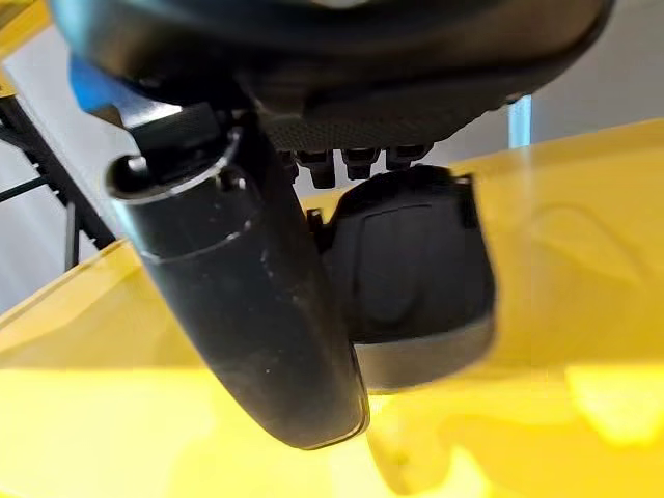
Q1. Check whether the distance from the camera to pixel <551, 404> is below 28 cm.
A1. yes

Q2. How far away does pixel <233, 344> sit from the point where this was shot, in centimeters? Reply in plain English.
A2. Somewhere near 6.9 cm.

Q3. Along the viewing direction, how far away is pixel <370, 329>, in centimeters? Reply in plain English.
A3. Depth: 10.3 cm.

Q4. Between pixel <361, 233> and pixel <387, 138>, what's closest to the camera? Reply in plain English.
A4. That's pixel <387, 138>.

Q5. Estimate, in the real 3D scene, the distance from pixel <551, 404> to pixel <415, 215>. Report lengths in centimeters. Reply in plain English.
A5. It's about 11.6 cm.

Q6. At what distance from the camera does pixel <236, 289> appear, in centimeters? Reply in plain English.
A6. 6.2 cm or so.

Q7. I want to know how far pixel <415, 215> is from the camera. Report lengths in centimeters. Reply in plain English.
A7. Close to 10.9 cm.

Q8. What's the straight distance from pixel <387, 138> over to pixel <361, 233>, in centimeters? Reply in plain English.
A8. About 4.0 cm apart.

